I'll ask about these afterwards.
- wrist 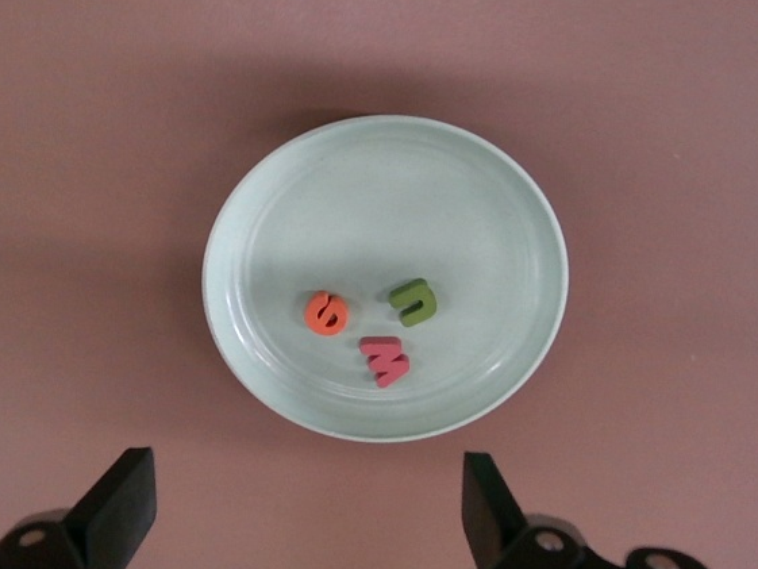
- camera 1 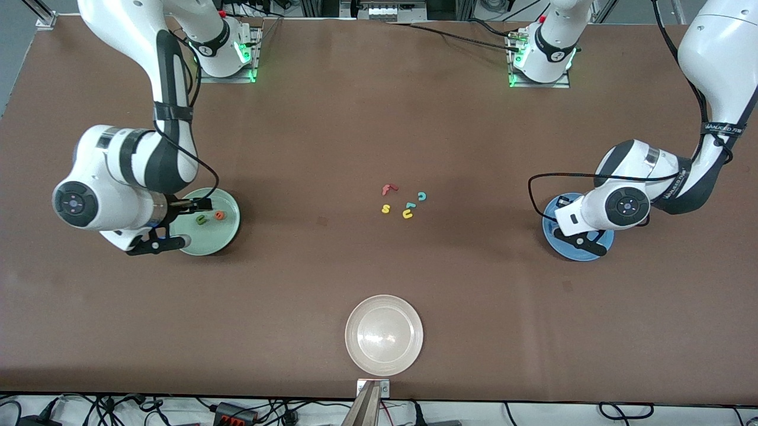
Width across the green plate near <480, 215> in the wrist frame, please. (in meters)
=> 0.195
